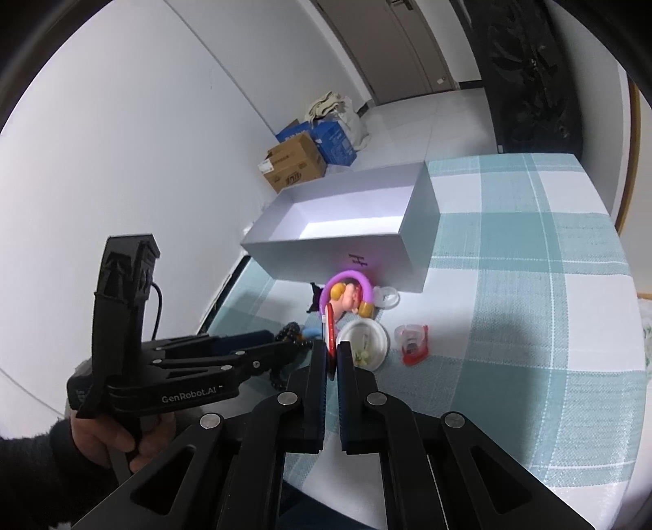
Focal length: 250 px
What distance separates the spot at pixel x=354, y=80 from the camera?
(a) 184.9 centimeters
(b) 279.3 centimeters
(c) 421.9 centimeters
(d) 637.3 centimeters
(a) 184.9 centimeters
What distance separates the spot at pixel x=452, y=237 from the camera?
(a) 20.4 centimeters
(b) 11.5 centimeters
(a) 20.4 centimeters
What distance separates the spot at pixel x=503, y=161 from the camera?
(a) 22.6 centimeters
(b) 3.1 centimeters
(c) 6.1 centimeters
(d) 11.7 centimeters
(a) 22.6 centimeters
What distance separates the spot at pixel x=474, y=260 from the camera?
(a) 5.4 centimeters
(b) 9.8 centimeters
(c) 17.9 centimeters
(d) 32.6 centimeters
(c) 17.9 centimeters
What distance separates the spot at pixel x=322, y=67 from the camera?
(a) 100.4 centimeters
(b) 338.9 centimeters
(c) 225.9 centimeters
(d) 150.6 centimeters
(d) 150.6 centimeters
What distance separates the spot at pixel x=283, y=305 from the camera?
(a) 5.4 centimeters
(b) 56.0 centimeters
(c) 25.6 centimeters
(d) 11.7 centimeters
(c) 25.6 centimeters
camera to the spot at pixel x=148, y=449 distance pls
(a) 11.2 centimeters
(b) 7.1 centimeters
(a) 11.2 centimeters
